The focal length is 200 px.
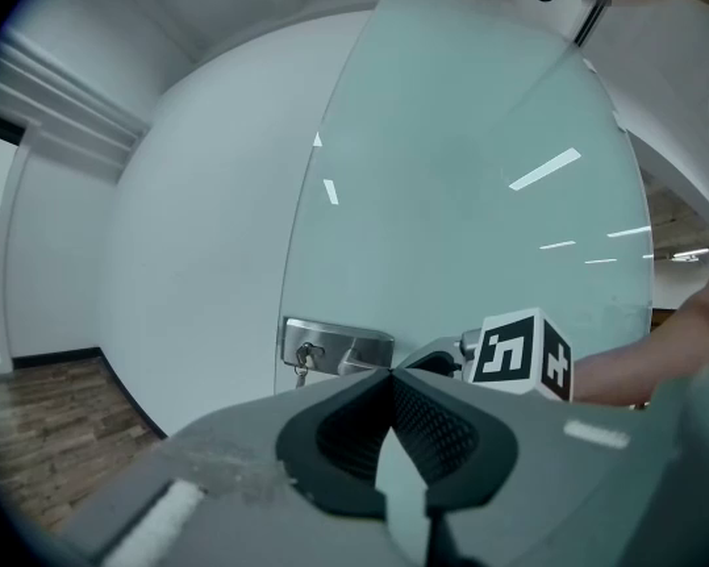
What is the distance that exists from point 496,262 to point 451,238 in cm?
10.0

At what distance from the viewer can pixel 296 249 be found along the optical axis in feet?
1.174

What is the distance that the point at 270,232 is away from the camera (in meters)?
0.361

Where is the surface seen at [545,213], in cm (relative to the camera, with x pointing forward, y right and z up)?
(28.5, 39.3, 14.0)

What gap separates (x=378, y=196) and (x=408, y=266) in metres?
0.138

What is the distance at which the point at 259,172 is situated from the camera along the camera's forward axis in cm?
35.6

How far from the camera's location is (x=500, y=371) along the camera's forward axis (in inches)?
4.96

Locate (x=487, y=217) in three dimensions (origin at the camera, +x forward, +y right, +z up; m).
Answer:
(0.305, 0.245, 0.120)

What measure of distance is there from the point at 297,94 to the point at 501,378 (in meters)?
0.597

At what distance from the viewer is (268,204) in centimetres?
35.8

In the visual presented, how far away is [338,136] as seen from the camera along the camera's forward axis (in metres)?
0.335

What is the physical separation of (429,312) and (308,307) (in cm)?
21.8

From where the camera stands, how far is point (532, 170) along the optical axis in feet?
0.927

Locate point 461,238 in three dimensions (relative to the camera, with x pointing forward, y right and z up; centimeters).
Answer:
(31.3, 18.8, 7.8)

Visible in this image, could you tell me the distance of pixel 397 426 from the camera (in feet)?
0.304

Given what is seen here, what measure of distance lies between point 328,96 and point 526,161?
460mm

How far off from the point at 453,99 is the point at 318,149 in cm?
32.0

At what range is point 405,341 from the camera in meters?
0.344
